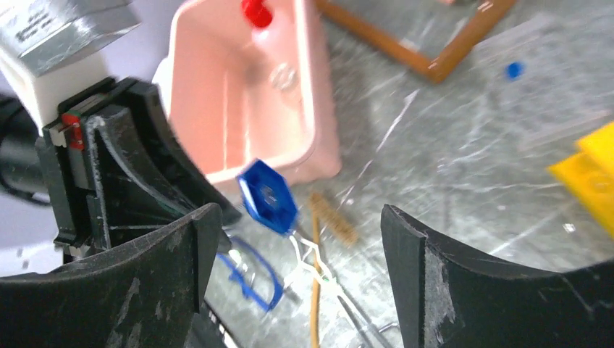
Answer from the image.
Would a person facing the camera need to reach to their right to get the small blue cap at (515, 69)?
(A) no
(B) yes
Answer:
(A)
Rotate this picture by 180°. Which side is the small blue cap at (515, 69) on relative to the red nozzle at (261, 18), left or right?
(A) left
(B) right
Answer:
(A)
